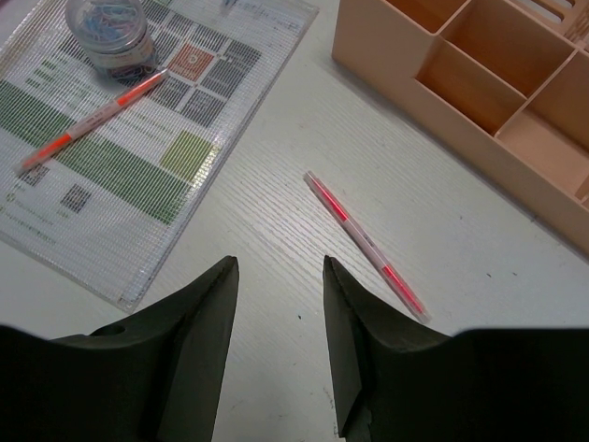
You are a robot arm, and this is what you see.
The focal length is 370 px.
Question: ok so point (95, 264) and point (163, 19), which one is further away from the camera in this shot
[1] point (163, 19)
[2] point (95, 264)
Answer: 1

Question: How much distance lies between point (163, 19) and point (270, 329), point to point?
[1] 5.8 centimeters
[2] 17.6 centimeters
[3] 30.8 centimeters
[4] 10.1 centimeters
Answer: 3

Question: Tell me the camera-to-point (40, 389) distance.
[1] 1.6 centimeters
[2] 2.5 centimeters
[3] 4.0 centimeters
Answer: 3

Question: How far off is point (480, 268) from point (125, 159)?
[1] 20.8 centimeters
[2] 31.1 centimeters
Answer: 2

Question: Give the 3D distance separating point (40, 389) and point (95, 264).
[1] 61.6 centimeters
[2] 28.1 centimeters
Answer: 2

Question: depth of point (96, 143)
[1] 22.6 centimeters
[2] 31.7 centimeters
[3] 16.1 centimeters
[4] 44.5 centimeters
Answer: 2

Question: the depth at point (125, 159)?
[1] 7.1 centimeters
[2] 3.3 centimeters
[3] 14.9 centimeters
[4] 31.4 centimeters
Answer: 4

